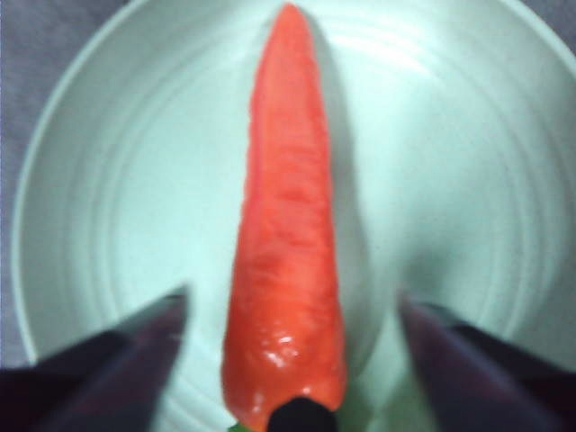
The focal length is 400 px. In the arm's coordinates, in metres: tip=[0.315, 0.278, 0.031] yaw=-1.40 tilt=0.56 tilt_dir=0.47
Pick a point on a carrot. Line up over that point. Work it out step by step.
Carrot: pixel (288, 252)
Where the gripper would land: (294, 293)
Error right in the picture ≈ 0.001 m
Error up in the picture ≈ 0.012 m
Picture right, in the arm's axes = (cos(yaw), sin(yaw)) = (cos(-1.40), sin(-1.40)) = (0.170, -0.985)
Picture up, in the arm's axes = (-sin(yaw), cos(yaw)) = (0.985, 0.170)
Move = error right * picture right + error up * picture up = 0.001 * (0.170, -0.985) + 0.012 * (0.985, 0.170) = (0.012, 0.001) m
Target = tip + move = (0.315, 0.278) + (0.012, 0.001) = (0.327, 0.279) m
Distance to move = sqrt(0.012^2 + 0.001^2) = 0.012 m
Lined up before the move (within 0.02 m)? 0.012 < 0.02, so yes
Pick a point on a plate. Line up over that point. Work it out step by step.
Plate: pixel (451, 135)
Where the gripper would land: (294, 293)
Error right in the picture ≈ 0.053 m
Error up in the picture ≈ 0.056 m
Picture right, in the arm's axes = (cos(yaw), sin(yaw)) = (cos(-1.40), sin(-1.40)) = (0.170, -0.985)
Picture up, in the arm's axes = (-sin(yaw), cos(yaw)) = (0.985, 0.170)
Move = error right * picture right + error up * picture up = 0.053 * (0.170, -0.985) + 0.056 * (0.985, 0.170) = (0.064, -0.043) m
Target = tip + move = (0.315, 0.278) + (0.064, -0.043) = (0.379, 0.235) m
Distance to move = sqrt(0.064^2 + (-0.043)^2) = 0.077 m
Lined up before the move (within 0.02 m)? 0.077 >= 0.02, so no
